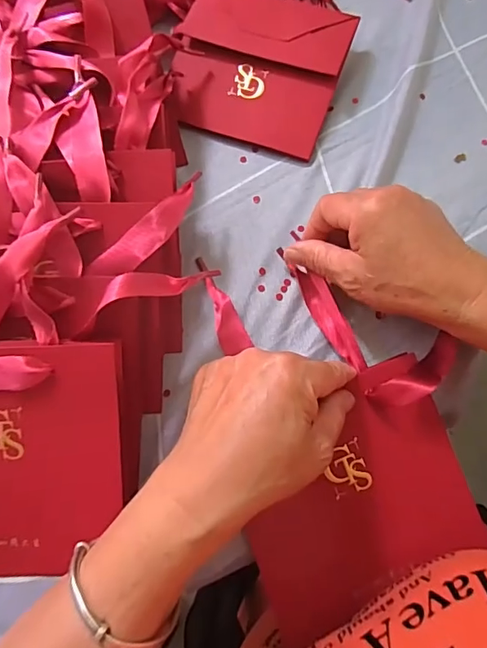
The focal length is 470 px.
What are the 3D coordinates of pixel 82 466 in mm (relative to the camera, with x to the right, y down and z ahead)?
(-93, 81, 293)

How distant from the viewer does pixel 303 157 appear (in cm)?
36.1

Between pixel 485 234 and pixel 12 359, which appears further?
pixel 485 234

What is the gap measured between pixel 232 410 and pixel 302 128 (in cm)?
24.2

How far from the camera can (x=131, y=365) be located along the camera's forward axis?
0.301 m

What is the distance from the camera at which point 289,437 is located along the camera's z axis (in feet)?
0.778

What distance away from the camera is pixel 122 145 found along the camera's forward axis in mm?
313

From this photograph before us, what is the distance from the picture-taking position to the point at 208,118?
37.7 cm

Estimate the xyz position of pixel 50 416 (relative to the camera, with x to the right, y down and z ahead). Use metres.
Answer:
(-0.112, 0.051, 0.290)

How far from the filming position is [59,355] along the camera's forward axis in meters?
0.282

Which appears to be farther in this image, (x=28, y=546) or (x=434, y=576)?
(x=28, y=546)

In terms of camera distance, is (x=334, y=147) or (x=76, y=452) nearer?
(x=76, y=452)

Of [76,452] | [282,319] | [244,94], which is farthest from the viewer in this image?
[244,94]

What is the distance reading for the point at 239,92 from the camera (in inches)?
14.80

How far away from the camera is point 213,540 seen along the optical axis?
0.233 metres

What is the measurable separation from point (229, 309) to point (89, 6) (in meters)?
0.250

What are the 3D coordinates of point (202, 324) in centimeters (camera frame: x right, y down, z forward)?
(-2.8, -0.1, 34.0)

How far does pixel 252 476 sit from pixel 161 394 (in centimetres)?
11.4

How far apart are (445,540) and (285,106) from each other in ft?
1.092

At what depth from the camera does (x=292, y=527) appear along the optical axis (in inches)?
11.80

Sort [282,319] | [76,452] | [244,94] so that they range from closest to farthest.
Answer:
[76,452] → [282,319] → [244,94]

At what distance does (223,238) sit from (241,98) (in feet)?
0.414

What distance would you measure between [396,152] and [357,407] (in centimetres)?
20.1
